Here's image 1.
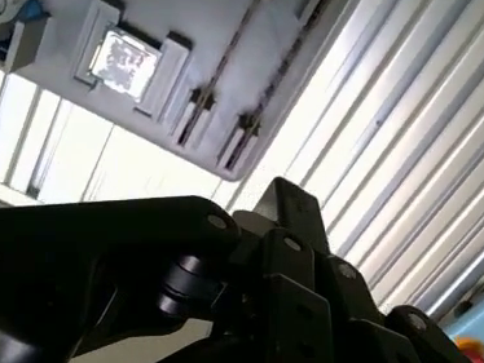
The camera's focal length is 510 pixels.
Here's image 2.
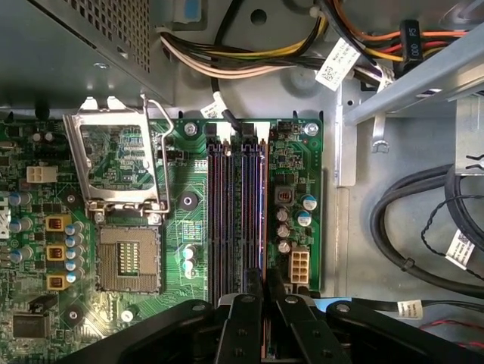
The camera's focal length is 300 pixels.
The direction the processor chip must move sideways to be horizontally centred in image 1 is right.
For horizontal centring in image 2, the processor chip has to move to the right.
